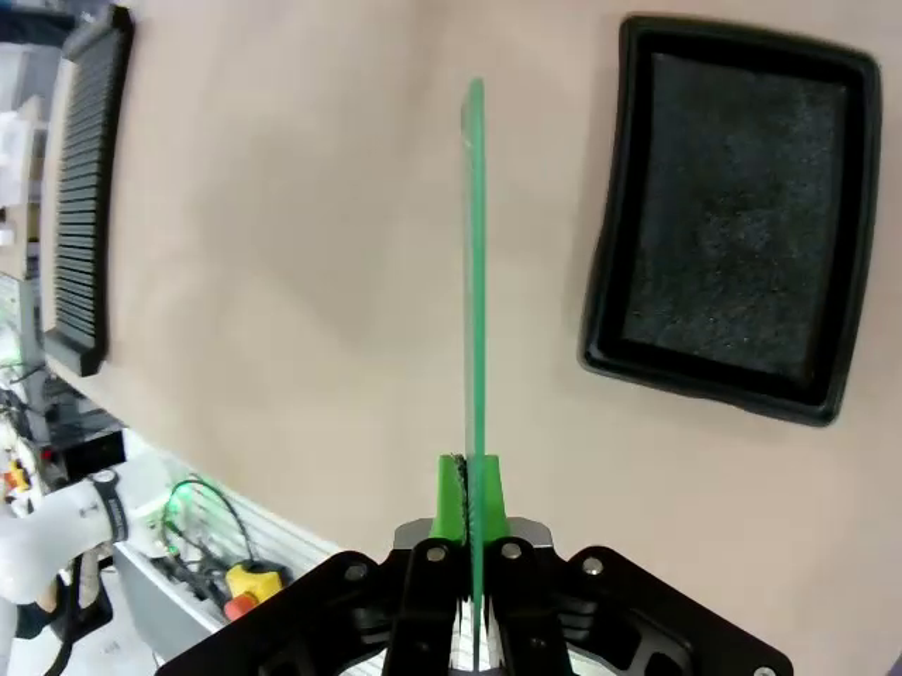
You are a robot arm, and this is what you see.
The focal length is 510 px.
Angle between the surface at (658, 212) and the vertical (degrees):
89
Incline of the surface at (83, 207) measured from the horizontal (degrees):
1
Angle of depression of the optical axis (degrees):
61
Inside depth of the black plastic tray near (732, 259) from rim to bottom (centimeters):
1.9
